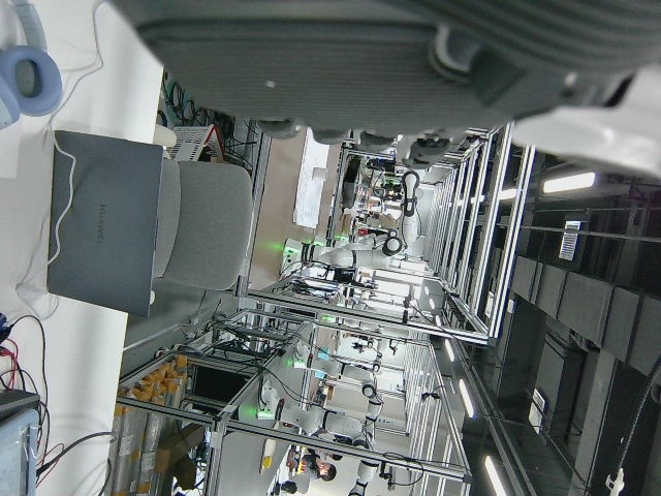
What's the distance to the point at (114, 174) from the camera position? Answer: 870 millimetres
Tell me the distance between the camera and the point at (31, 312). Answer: 880 millimetres
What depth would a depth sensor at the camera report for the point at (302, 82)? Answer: 104 millimetres
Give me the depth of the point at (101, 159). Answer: 871 millimetres
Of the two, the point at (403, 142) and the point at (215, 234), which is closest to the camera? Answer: the point at (403, 142)
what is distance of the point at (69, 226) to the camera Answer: 884 millimetres
